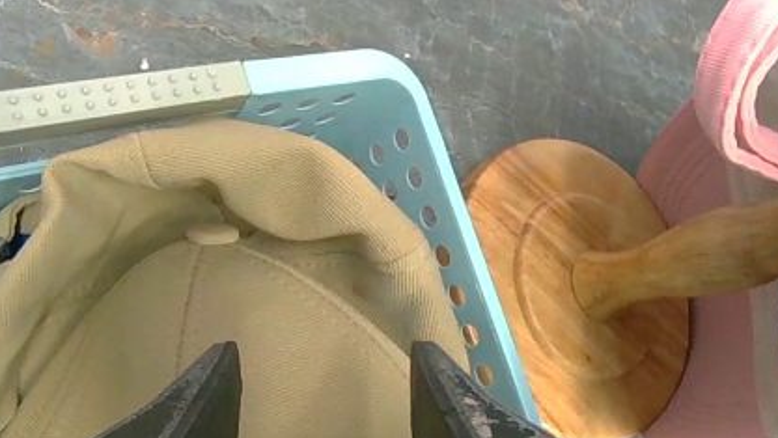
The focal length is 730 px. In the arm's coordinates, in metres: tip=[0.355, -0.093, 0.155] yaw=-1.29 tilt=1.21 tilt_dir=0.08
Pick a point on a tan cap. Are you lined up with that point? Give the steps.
Tan cap: pixel (183, 239)
Spot straight below the gripper: (146, 413)
Offset right in the image ≈ -0.007 m (as if seen from straight overhead; perspective puts the point's pixel right of the landing spot)
Offset up in the image ≈ 0.048 m
Image right, in the arm's axes = (cos(yaw), sin(yaw)) = (cos(-1.29), sin(-1.29)) = (0.277, -0.961)
Image up, in the arm's axes = (-sin(yaw), cos(yaw)) = (0.961, 0.277)
Move = offset right × image right + offset up × image up = -0.007 × (0.277, -0.961) + 0.048 × (0.961, 0.277) = (0.044, 0.020) m
Target = tip + move = (0.355, -0.093) + (0.044, 0.020) = (0.399, -0.073) m
Length of the move = √(0.044² + 0.020²) = 0.048 m
Lined up (within 0.02 m)? 0.048 ≥ 0.02, so no
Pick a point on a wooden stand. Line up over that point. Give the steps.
Wooden stand: pixel (594, 280)
Spot straight below the gripper: (146, 413)
Offset right in the image ≈ 0.193 m
Offset up in the image ≈ 0.063 m
Image right, in the arm's axes = (cos(yaw), sin(yaw)) = (cos(-1.29), sin(-1.29)) = (0.277, -0.961)
Image up, in the arm's axes = (-sin(yaw), cos(yaw)) = (0.961, 0.277)
Move = offset right × image right + offset up × image up = 0.193 × (0.277, -0.961) + 0.063 × (0.961, 0.277) = (0.114, -0.168) m
Target = tip + move = (0.355, -0.093) + (0.114, -0.168) = (0.469, -0.261) m
Length of the move = √(0.114² + (-0.168)²) = 0.203 m
Lined up already (within 0.02 m)? 0.203 ≥ 0.02, so no
